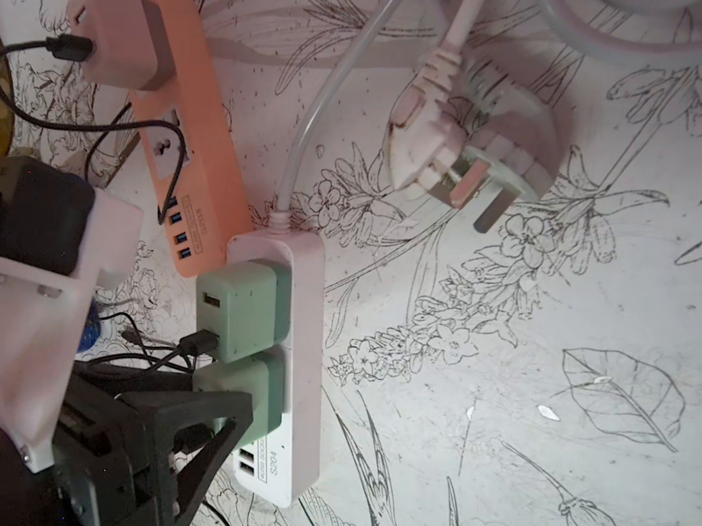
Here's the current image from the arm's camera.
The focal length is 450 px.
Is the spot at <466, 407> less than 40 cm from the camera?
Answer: yes
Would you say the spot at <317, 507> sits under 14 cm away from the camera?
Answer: no
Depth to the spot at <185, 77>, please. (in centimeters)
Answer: 26.3
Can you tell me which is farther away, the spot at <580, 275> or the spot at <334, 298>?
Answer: spot at <334, 298>
